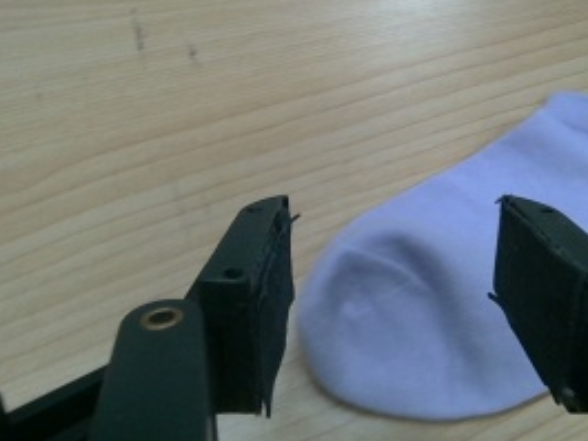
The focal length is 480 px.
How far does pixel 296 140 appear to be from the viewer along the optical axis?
19.0cm

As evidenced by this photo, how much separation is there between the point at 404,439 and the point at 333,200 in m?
0.083

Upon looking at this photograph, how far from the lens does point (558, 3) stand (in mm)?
233

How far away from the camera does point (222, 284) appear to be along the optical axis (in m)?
0.072

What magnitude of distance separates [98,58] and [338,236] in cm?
13.4

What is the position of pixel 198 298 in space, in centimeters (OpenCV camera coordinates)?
(-1.4, 1.1, 7.4)

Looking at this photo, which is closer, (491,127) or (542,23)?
(491,127)

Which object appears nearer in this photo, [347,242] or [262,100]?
[347,242]

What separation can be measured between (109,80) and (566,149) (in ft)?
0.605

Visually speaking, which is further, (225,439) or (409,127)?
(409,127)

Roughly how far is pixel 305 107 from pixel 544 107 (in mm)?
98

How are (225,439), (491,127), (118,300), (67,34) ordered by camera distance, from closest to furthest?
(225,439) < (118,300) < (491,127) < (67,34)

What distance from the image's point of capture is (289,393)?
144mm

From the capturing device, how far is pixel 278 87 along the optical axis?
0.673ft

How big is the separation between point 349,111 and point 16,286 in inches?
5.27

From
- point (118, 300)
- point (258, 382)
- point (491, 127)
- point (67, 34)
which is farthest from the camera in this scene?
point (67, 34)

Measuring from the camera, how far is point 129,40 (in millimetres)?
220

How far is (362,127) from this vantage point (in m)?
0.193

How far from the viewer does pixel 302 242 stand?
16.8 centimetres

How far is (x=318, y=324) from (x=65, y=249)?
89mm

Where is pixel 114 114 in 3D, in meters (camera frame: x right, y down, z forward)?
(-0.071, -0.043, 0.199)

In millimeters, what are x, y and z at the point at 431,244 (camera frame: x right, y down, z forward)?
(44, 8, 151)

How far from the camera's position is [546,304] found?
76 mm
